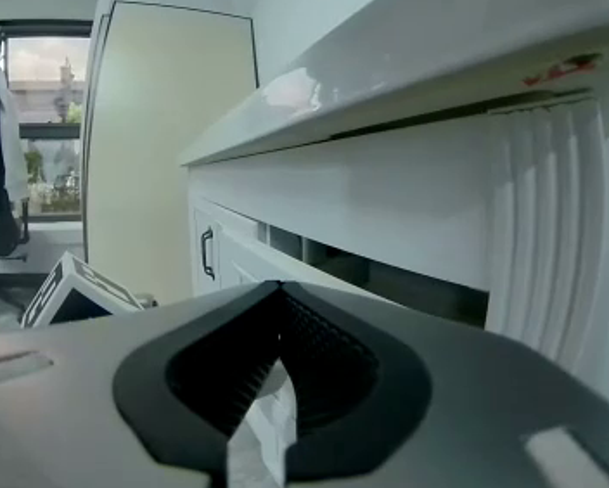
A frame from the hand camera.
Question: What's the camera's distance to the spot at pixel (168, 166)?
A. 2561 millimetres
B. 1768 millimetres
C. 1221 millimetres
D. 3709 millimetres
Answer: C. 1221 millimetres

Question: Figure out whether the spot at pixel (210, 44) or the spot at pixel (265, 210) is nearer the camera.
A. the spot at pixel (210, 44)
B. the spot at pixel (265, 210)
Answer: B. the spot at pixel (265, 210)

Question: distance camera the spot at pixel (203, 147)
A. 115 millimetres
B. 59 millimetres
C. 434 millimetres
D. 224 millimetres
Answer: C. 434 millimetres

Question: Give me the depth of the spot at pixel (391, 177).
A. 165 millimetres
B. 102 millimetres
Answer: A. 165 millimetres

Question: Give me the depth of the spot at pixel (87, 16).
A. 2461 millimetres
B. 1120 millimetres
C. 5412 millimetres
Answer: B. 1120 millimetres

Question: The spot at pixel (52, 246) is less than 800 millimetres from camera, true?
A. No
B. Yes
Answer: A. No

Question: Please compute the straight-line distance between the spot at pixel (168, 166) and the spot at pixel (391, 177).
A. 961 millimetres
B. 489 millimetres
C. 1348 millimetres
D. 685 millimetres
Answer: C. 1348 millimetres

